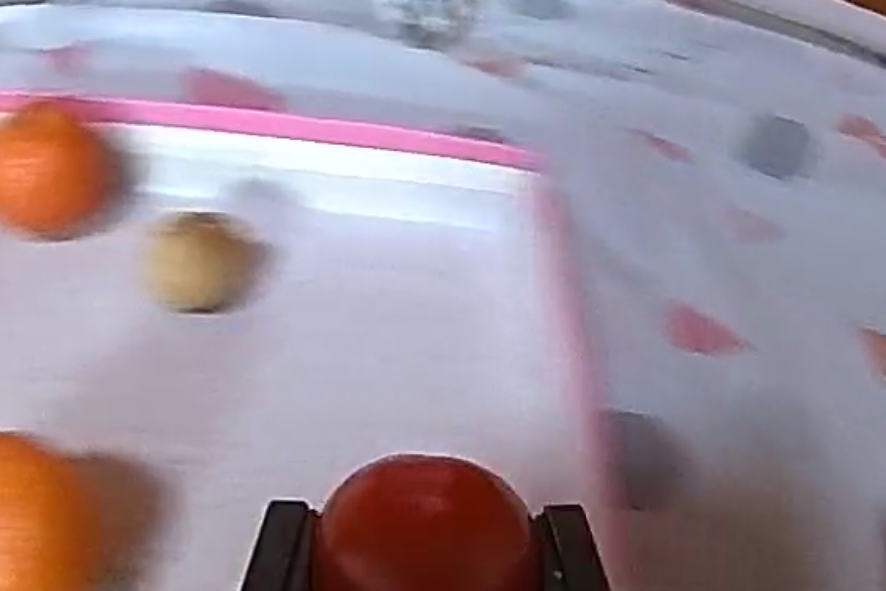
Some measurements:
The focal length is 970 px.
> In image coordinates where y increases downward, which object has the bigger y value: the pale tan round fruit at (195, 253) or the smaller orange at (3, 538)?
the smaller orange
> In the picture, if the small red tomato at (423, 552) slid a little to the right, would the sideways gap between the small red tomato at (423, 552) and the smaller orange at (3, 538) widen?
yes
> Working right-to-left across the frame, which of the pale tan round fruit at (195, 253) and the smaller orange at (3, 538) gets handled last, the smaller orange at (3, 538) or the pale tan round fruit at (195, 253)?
the smaller orange
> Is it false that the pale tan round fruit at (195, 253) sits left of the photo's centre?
no
